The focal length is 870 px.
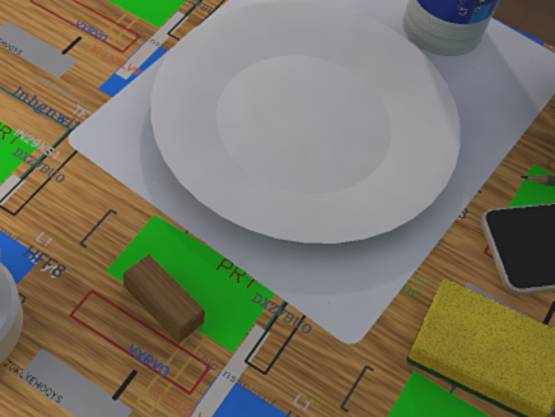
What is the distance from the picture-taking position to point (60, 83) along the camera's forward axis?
0.736 meters

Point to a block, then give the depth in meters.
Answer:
[163, 299], 0.609 meters

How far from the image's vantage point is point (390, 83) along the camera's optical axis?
76.9 cm

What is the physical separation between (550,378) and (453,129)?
226 millimetres

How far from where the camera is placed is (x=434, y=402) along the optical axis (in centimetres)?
61.6

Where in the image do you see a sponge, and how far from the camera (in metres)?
[491, 352], 0.616 metres

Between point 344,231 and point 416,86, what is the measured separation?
172mm

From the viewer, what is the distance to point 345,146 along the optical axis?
2.393 ft

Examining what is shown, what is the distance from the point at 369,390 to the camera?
2.017ft

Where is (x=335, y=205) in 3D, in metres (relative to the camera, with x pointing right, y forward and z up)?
(0.045, 0.688, 0.002)

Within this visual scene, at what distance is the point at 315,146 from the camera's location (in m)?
0.726

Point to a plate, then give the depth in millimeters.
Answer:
[306, 121], 739 millimeters

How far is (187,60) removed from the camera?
748mm

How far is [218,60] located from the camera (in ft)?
2.486

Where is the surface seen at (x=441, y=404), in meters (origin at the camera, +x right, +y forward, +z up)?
(0.115, 0.616, -0.138)
